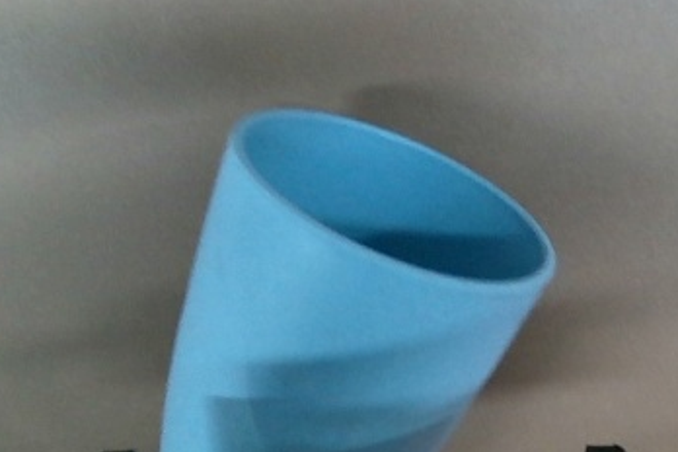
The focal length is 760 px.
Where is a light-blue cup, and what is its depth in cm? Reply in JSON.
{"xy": [367, 279], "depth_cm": 14.1}
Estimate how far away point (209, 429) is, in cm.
16.2
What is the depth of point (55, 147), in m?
0.206
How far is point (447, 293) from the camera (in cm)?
14.4
